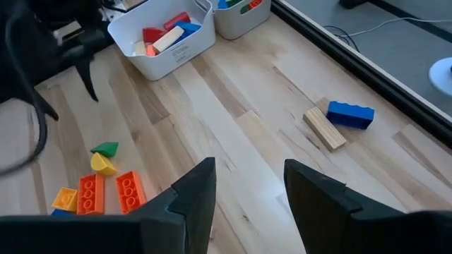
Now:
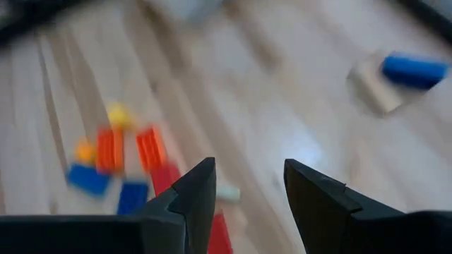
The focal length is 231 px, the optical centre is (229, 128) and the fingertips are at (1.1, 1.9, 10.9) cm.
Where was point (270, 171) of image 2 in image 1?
[238, 206]
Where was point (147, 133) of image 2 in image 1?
[127, 175]
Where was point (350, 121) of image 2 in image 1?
[306, 156]
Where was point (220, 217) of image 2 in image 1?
out of view
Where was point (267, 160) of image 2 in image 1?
[235, 196]
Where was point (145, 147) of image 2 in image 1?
[124, 188]
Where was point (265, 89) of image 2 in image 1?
[233, 132]
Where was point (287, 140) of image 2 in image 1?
[252, 176]
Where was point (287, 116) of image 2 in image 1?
[253, 155]
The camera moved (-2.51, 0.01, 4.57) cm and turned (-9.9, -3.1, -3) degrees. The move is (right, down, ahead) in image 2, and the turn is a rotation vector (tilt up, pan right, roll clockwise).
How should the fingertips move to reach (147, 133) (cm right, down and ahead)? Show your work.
Same point in image 1: (127, 175)
Lens distortion: small
With the camera's turn undone = (127, 175) rotated by (9.9, 3.1, 3) degrees = (142, 129)
Shift in x = 142 - 147 = -5 px, too small to triangulate
Depth by eye ≈ 33.7 cm
Right of the camera = (x - centre x) × depth / focal length = (147 - 229) × 33.7 / 231 = -12.0 cm
Down from the camera = (y - centre y) × depth / focal length = (133 - 128) × 33.7 / 231 = 0.7 cm
From the fingertips = (right, down, depth) - fingertips = (-12.0, 0.7, 33.7) - (1.1, 1.9, 10.9) = (-13.1, -1.2, 22.8) cm
If I closed now, would that point be between the fingertips? no
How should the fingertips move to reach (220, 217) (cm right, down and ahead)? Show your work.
Same point in image 1: out of view, so can't triangulate
Depth by eye ≈ 28.5 cm
Right of the camera ≈ -1.0 cm
Down from the camera ≈ 11.1 cm
From the fingertips = (right, down, depth) - fingertips = (-1.0, 11.1, 28.5) - (1.1, 1.9, 10.9) = (-2.1, 9.2, 17.6) cm
If I closed now, would that point be between the fingertips? no
